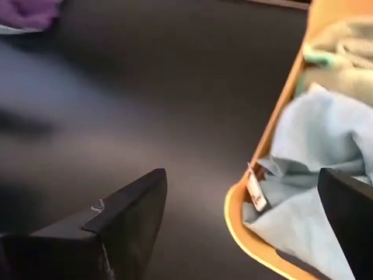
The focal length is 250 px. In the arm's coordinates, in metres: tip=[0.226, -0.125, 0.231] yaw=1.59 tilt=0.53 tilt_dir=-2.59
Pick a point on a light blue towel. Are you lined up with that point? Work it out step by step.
Light blue towel: at (350, 155)
Where the gripper would land: (279, 171)
Gap right in the image ≈ 0.065 m
Gap up in the image ≈ 0.015 m
Image right, in the arm's axes = (cos(yaw), sin(yaw)) = (cos(1.59), sin(1.59)) = (-0.019, 1.000)
Image up, in the arm's axes = (-sin(yaw), cos(yaw)) = (-1.000, -0.019)
Move = gap right × image right + gap up × image up = 0.065 × (-0.019, 1.000) + 0.015 × (-1.000, -0.019) = (-0.016, 0.065) m
Goal = tip + move = (0.226, -0.125) + (-0.016, 0.065) = (0.210, -0.060) m
Distance to move = √((-0.016)² + 0.065²) = 0.067 m
Lined up (within 0.02 m)? 0.067 ≥ 0.02, so no
